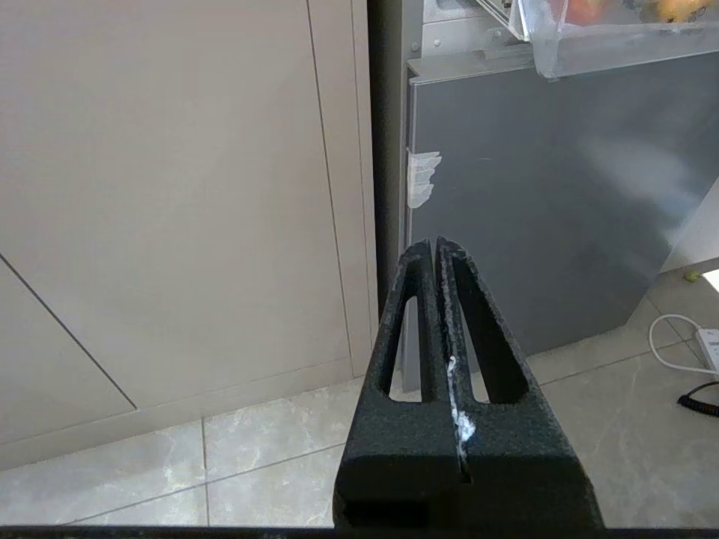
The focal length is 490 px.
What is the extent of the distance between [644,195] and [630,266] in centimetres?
23.0

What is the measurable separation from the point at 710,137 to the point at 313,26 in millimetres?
663

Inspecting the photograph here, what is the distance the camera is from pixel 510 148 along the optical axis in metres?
0.658

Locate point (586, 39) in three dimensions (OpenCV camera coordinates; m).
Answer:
(0.206, -0.209, 0.425)

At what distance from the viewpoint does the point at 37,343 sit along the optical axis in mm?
797

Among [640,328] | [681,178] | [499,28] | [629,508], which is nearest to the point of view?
[499,28]

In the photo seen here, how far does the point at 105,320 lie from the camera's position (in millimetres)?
799

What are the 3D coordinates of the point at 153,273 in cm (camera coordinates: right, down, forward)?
(-31.3, 0.6, 75.7)

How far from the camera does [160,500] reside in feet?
3.318

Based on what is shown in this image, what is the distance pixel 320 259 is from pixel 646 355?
0.883m

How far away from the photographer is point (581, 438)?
3.394ft

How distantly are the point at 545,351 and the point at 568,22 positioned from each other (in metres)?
0.927

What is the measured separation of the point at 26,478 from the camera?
3.454ft

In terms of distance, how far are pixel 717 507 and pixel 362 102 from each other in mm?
1044

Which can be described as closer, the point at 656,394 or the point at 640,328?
the point at 656,394

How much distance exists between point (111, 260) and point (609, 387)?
107.5 centimetres

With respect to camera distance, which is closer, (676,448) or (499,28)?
(499,28)

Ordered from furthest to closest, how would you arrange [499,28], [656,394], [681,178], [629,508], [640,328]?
[640,328] > [656,394] > [629,508] > [681,178] > [499,28]

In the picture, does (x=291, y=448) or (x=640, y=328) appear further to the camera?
(x=640, y=328)

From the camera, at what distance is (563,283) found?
0.960 meters

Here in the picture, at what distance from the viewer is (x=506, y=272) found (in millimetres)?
873

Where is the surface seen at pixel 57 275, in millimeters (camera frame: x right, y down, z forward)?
(-426, 8, 707)

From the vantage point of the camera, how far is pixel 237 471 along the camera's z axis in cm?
104.6
